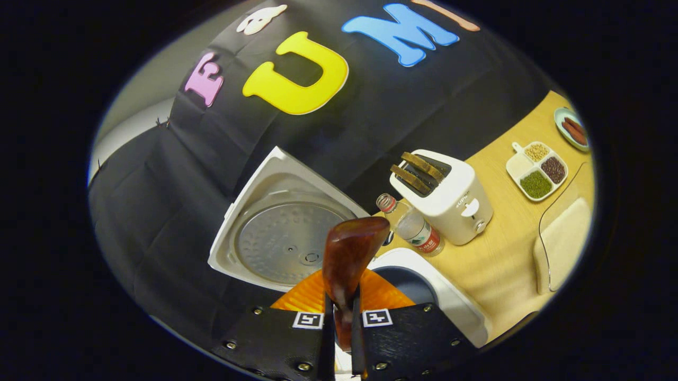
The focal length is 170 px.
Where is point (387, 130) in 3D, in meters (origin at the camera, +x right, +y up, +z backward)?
(0.140, 0.214, -0.464)

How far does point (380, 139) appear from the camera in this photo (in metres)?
0.488

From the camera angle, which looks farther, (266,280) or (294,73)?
(294,73)

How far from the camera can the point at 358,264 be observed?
7.9 centimetres

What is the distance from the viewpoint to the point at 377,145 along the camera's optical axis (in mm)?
502

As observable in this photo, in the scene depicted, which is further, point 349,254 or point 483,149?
point 483,149

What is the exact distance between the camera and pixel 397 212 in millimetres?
274

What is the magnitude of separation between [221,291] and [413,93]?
1339mm

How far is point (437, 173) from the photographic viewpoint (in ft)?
0.797

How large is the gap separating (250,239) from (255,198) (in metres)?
0.065

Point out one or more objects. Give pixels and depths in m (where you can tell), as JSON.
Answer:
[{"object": "white toaster", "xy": [450, 198], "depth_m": 0.209}, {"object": "dark wooden spoon", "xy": [352, 248], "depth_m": 0.074}, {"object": "small plate", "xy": [561, 116]}, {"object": "open lid", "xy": [286, 241], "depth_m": 0.212}, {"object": "wooden table", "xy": [508, 254]}, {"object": "water bottle", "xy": [416, 227]}]

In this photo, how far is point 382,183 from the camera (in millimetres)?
578

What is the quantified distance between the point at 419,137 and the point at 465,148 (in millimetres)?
174

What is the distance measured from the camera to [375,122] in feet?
1.497

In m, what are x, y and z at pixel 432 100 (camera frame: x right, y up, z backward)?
(0.268, 0.308, -0.373)

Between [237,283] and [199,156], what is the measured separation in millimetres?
826

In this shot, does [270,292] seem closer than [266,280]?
No

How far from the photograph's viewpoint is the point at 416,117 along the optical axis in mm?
418
